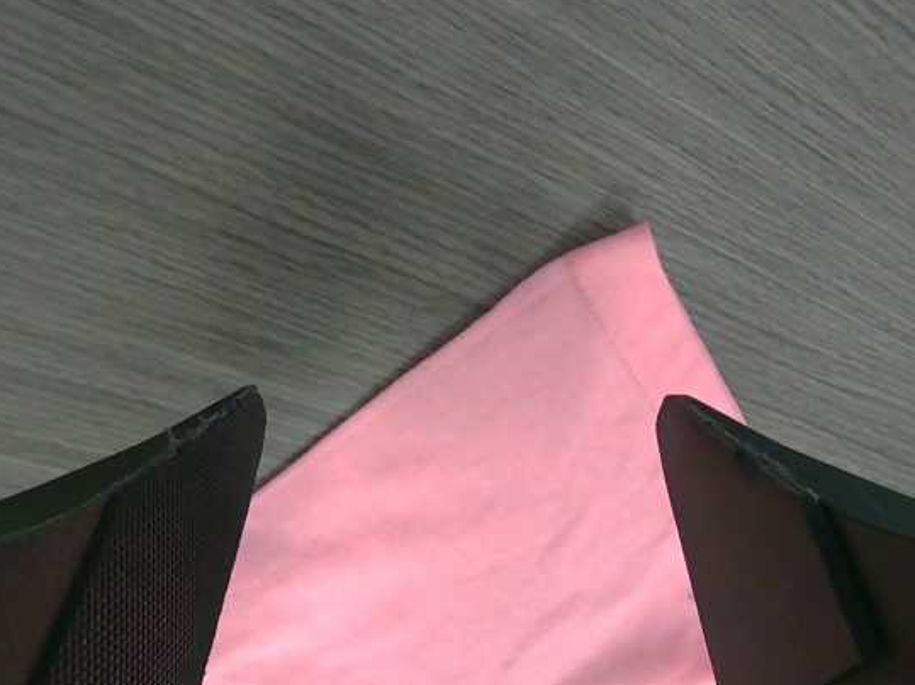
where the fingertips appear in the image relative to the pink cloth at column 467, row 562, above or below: above
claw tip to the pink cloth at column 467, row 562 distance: 7.6 cm
